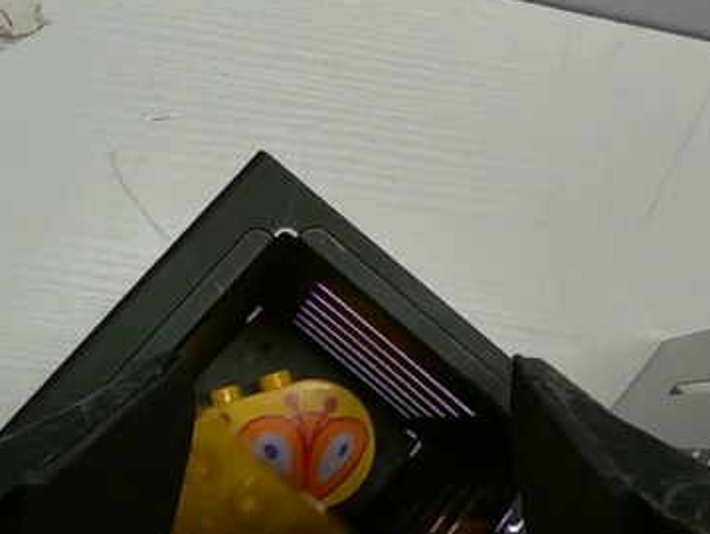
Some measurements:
point <145, 477> range from camera: 12.0cm.
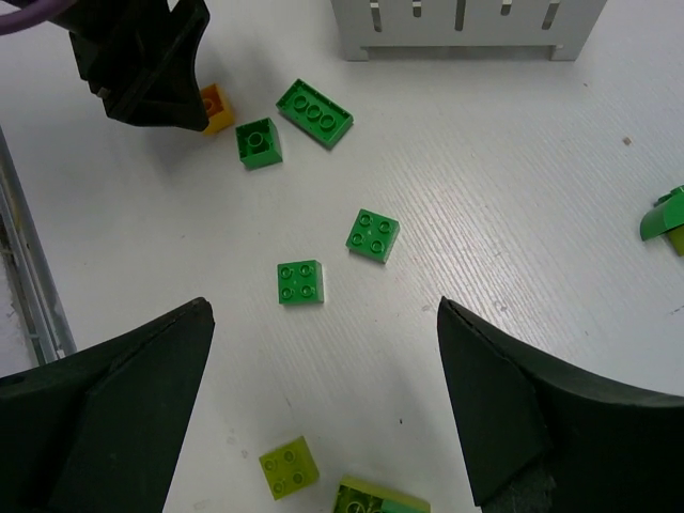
point <328, 74> range from camera: 37.5cm.
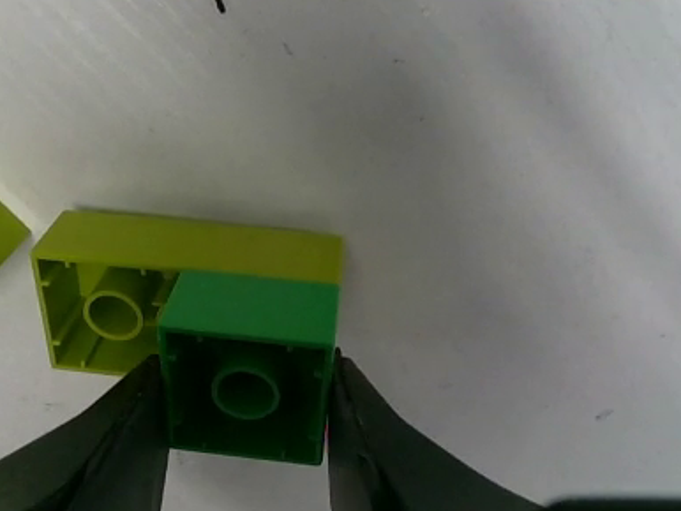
point <598, 134> range from camera: 14.2cm.
